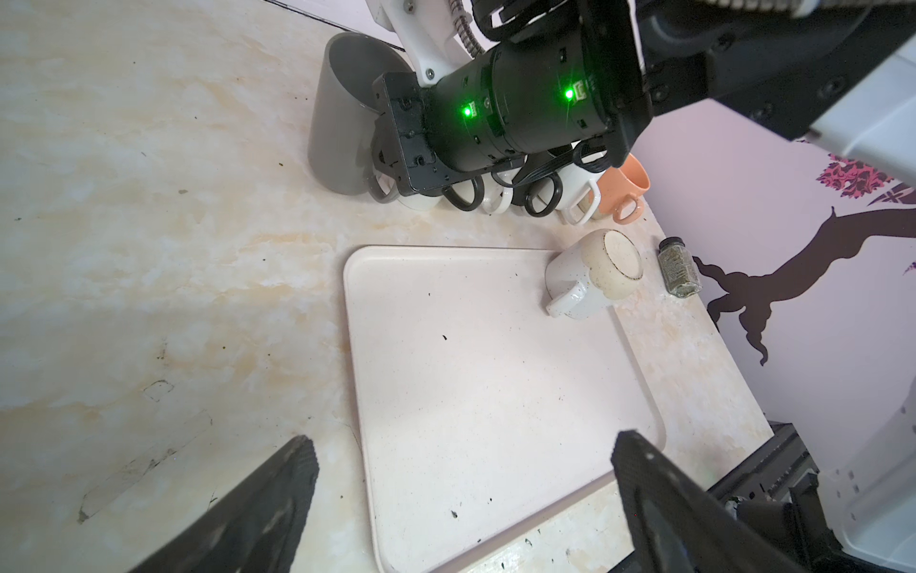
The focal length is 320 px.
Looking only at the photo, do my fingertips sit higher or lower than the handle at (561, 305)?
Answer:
lower
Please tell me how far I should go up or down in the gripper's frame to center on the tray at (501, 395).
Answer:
17.1 centimeters down
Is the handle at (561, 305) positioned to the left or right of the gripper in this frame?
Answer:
right
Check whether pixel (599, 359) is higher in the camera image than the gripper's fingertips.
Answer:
yes
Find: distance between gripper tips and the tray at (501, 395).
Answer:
25.6 centimeters
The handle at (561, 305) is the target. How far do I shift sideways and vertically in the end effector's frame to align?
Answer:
12.5 centimeters to the right, then 12.3 centimeters down
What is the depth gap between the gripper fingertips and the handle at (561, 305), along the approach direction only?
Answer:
27.4 centimeters
